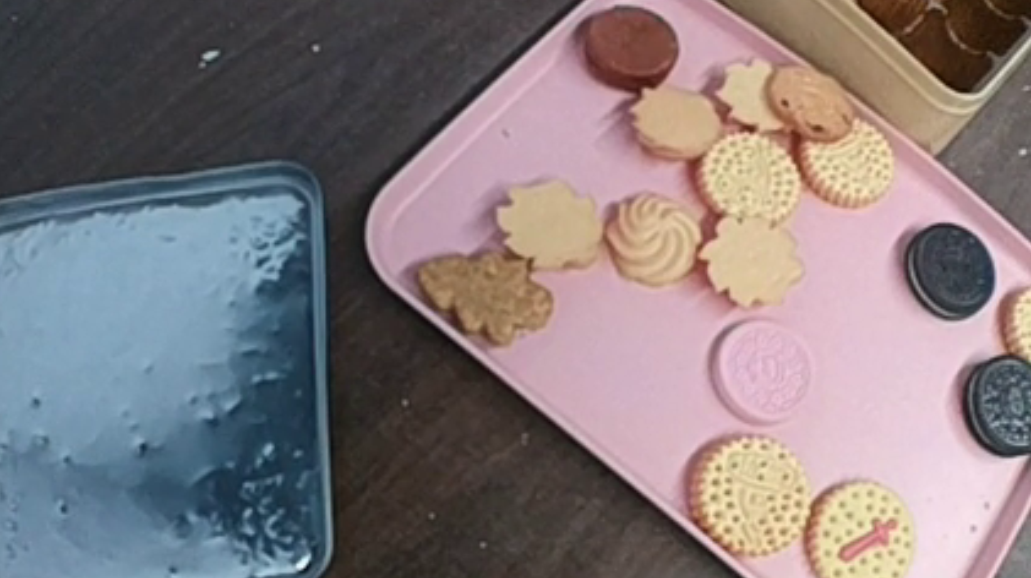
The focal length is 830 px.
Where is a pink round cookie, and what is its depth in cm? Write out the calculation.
Location: (760, 371)
Opposite edges: (725, 334), (798, 407)
Span in the image = √((798 − 725)² + (407 − 334)²) = 103 px
Physical span ≈ 4.3 cm
Distance from the camera = focal length × physical span / span in the image = 830 × 4.3 / 103 = 34.7 cm
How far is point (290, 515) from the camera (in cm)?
31.5
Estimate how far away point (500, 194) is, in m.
0.355
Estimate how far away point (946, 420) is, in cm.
32.2
